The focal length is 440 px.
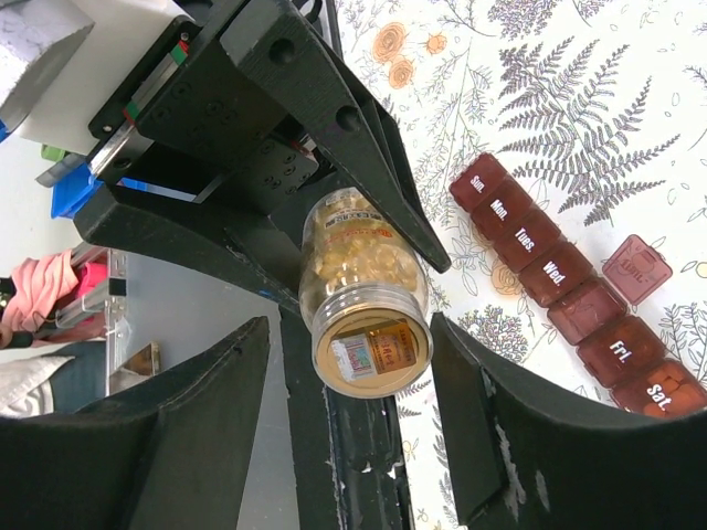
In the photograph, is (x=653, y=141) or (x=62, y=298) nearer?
(x=653, y=141)

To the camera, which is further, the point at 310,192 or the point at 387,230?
the point at 310,192

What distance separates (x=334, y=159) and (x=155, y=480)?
117 millimetres

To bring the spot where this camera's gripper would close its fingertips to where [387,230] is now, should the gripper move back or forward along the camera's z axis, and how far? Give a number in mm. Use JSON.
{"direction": "forward", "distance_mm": 23}

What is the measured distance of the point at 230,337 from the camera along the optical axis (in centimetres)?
11.9

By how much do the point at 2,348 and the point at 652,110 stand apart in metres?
1.135

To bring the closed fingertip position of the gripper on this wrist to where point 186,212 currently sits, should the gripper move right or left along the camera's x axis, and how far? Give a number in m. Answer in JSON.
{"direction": "left", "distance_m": 0.063}

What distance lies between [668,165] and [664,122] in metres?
0.027

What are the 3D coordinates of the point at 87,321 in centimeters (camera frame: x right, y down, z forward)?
(-54.4, 10.6, 88.0)

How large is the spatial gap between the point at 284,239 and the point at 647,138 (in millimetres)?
231

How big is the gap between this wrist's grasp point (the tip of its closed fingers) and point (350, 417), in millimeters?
266

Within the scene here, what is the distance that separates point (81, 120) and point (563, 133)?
28.6cm

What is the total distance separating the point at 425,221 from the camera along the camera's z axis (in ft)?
0.613

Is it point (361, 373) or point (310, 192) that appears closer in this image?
point (361, 373)

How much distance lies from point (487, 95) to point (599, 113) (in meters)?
0.085

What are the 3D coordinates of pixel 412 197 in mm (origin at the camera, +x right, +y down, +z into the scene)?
(26, -32, 194)

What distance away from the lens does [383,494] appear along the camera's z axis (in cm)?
35.8

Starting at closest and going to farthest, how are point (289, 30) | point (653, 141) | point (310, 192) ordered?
1. point (289, 30)
2. point (653, 141)
3. point (310, 192)

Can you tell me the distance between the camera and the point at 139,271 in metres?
0.698

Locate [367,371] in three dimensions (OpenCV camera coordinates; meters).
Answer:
(0.004, 0.033, 0.143)

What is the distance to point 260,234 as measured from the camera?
203 millimetres

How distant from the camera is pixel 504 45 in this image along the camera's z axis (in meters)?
0.334

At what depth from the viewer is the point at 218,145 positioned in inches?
6.23

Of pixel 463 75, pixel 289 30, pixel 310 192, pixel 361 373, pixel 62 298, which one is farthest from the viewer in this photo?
pixel 62 298

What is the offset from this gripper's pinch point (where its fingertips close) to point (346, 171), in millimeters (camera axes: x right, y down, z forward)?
(-1, -55, 8)

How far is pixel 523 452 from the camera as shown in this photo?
67 mm

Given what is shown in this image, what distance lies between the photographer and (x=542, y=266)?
0.273 m
